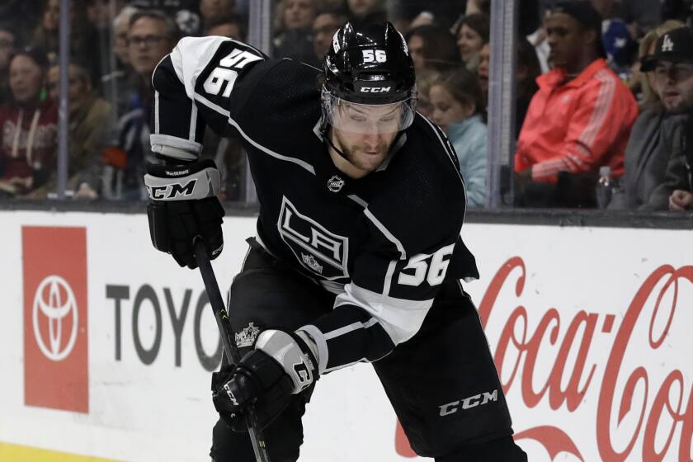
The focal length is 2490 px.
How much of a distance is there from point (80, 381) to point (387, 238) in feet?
14.2

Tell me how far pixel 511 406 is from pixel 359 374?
72 centimetres

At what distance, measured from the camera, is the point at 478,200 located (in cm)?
737

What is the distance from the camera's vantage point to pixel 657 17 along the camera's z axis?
6.74 metres

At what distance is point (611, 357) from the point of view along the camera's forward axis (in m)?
6.58

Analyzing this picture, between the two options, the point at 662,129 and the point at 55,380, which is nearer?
the point at 662,129

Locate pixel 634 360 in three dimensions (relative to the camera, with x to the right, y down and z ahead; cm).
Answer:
(75, 34, 649)

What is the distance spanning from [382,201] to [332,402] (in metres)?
2.88

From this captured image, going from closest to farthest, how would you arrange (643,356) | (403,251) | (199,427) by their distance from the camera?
1. (403,251)
2. (643,356)
3. (199,427)

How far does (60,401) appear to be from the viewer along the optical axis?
30.1 ft

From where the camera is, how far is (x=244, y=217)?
812 cm

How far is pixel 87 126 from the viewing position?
9383 millimetres

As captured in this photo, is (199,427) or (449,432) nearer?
(449,432)

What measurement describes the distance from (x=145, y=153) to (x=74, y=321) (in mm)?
672

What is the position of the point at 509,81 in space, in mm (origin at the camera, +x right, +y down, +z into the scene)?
(479, -440, 7328)

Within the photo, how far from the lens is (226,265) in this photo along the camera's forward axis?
324 inches

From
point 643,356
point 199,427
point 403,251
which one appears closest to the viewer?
point 403,251

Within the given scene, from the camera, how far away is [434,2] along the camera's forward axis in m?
7.63

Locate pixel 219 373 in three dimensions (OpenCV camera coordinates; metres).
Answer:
(-0.24, 0.27, 4.72)

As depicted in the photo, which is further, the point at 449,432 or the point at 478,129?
the point at 478,129

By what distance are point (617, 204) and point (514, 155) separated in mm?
634

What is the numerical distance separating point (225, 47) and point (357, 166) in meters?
0.97

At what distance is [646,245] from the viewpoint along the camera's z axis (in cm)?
643
